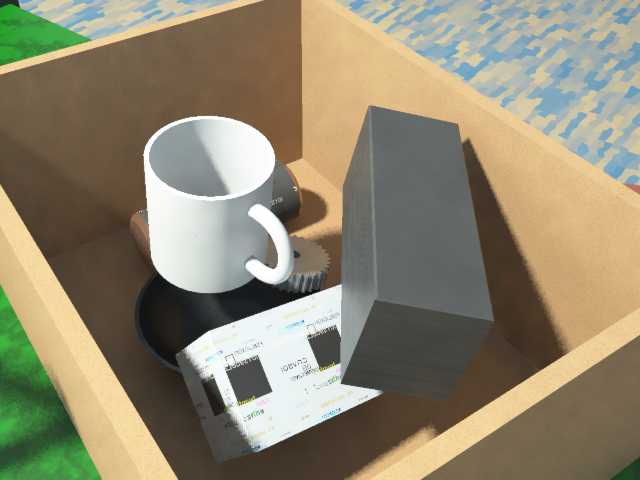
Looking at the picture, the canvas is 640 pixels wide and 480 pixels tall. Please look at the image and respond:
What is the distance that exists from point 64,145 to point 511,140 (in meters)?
0.33

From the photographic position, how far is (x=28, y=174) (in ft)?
1.85

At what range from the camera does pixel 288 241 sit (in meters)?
0.46

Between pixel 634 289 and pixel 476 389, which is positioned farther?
pixel 476 389

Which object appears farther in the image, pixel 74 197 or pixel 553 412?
pixel 74 197

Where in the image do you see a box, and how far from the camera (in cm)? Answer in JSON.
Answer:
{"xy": [269, 375], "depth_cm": 42.2}

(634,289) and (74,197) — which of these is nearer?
(634,289)

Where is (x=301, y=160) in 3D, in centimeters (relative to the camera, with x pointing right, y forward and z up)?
(-1.8, 72.2, 7.5)

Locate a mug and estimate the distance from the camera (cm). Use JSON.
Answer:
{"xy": [213, 226], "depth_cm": 46.2}

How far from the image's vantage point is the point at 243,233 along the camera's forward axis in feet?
1.56

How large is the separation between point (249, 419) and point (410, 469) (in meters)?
0.14

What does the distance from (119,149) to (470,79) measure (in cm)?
161.4

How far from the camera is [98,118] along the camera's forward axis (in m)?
0.57

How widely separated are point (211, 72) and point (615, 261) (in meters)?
0.34

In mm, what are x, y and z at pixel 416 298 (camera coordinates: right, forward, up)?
(47, 367, -28)

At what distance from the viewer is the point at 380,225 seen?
0.40 metres

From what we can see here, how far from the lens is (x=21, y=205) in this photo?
1.892 feet

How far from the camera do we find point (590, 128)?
74.63 inches

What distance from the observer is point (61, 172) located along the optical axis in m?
0.58
